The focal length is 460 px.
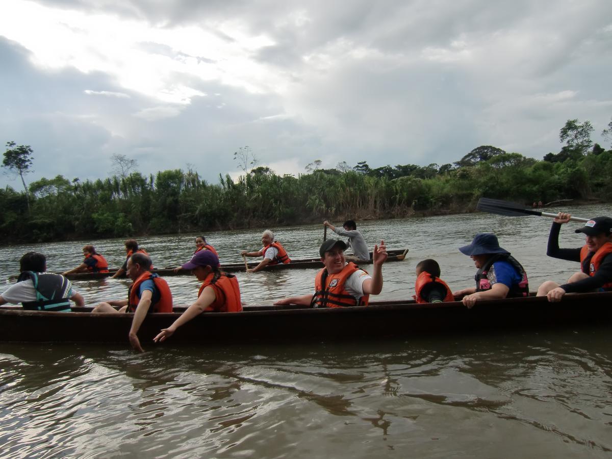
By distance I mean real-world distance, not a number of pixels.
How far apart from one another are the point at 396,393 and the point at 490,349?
1.32 meters

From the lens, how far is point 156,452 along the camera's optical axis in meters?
2.87

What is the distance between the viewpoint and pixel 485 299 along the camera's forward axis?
4430 mm

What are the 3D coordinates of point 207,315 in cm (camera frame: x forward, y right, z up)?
(478, -101, -89)

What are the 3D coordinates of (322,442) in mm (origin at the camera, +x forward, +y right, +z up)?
(2830, 101, -1297)

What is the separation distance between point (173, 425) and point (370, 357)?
1841 mm

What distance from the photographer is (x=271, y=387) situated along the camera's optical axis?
3770 mm

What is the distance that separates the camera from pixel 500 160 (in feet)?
158

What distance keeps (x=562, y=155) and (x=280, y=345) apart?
193 ft

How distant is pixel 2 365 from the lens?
16.0 ft

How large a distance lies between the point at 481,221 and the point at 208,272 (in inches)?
910

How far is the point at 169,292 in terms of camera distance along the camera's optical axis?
5.11 m

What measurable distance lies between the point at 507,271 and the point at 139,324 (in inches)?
145

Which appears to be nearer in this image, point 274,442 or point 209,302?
point 274,442

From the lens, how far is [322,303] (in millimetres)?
4742

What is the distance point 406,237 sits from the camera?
19.4m

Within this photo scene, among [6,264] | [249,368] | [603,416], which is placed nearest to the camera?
[603,416]

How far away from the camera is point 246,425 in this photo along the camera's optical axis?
123 inches

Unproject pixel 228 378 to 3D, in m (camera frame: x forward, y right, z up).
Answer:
(4.04, -0.67, -1.29)

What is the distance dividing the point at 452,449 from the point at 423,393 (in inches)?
29.5

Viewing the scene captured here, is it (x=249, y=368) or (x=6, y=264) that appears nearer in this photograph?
(x=249, y=368)

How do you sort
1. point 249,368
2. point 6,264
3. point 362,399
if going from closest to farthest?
point 362,399 < point 249,368 < point 6,264

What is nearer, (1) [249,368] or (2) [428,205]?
(1) [249,368]
